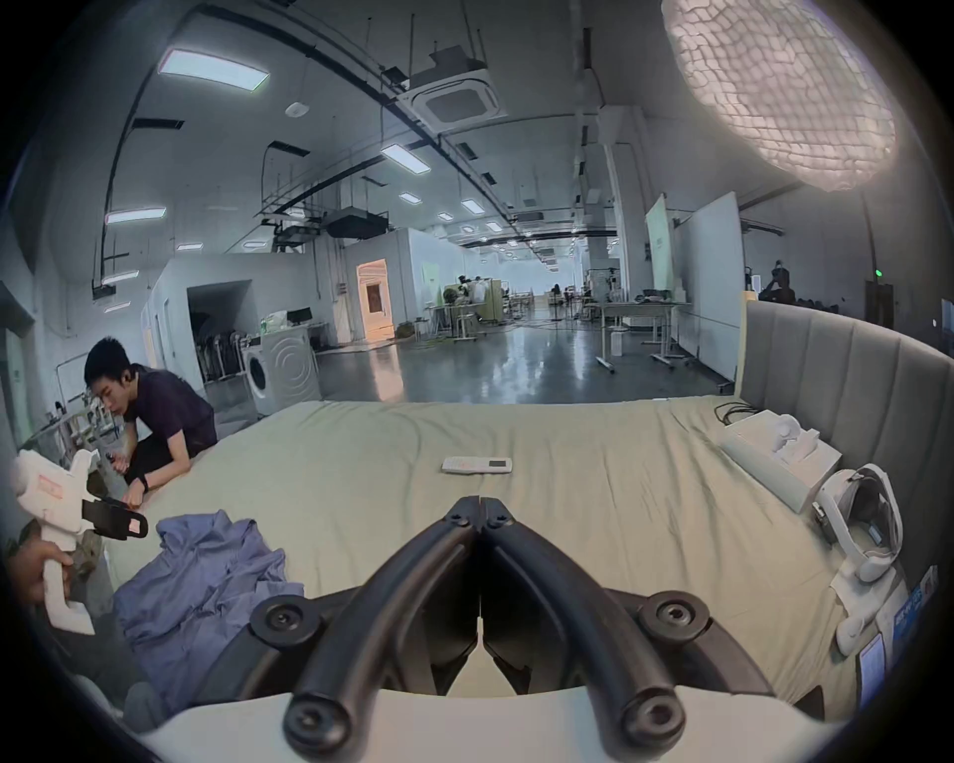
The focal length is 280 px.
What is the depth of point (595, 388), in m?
2.472
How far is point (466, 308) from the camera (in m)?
6.630
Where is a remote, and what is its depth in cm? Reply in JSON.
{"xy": [458, 465], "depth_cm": 63.2}
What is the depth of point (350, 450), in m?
0.753
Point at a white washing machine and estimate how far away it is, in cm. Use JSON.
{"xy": [279, 364], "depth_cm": 228.0}
